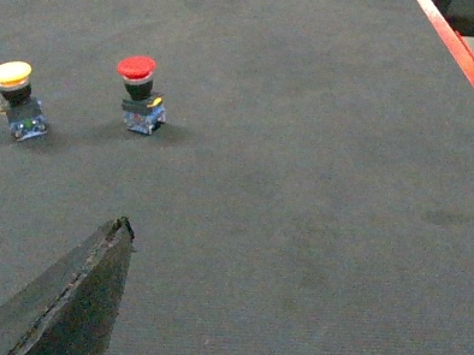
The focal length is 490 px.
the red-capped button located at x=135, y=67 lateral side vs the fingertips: left
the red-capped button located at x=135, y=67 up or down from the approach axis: down
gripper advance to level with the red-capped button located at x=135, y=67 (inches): 15.0
